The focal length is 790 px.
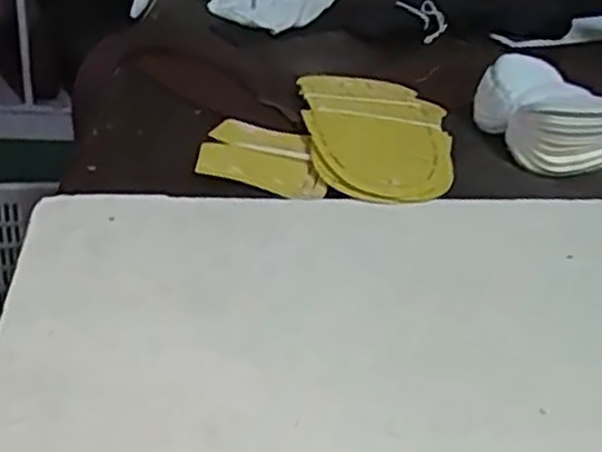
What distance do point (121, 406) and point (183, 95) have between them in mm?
335

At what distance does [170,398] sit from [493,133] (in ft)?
1.206

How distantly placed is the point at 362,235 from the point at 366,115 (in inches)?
5.76

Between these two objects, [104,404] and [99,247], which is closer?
[104,404]

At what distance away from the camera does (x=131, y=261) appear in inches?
16.00

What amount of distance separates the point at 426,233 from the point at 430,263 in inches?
1.21

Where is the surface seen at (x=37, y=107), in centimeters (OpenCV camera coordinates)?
(-70.3, -31.6, 208.9)

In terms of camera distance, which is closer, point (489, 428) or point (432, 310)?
point (489, 428)

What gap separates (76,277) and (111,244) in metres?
0.033

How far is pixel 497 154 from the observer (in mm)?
571

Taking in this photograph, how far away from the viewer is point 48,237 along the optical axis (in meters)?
0.417

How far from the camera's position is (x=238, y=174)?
498 millimetres

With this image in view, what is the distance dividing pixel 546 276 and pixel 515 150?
14.6 cm

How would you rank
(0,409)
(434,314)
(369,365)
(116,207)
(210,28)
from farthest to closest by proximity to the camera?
(210,28) > (116,207) > (434,314) > (369,365) > (0,409)

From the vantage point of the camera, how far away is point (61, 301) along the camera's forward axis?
0.374 m

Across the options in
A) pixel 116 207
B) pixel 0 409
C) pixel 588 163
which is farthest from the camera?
pixel 588 163

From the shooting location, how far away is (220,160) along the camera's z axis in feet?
1.672

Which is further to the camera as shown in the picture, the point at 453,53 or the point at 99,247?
the point at 453,53

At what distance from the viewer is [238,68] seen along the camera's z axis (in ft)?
2.144

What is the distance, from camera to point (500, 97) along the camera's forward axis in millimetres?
601

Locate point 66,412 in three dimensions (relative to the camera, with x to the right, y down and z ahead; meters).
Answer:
(-0.095, 0.075, 0.317)

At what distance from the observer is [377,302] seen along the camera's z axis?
1.328ft

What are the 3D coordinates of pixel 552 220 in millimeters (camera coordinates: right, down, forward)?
(156, -3, 489)
